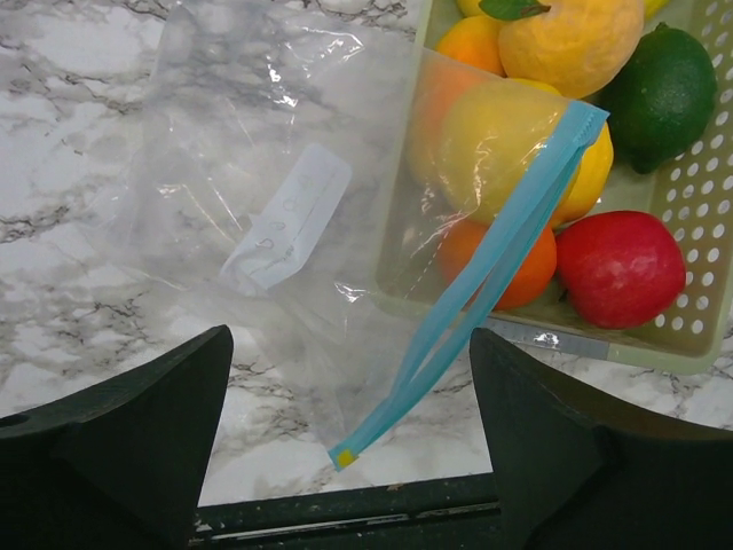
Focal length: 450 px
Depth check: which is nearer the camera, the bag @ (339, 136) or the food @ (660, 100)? food
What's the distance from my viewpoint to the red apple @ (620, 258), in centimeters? 26.2
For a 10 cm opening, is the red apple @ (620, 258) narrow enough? yes
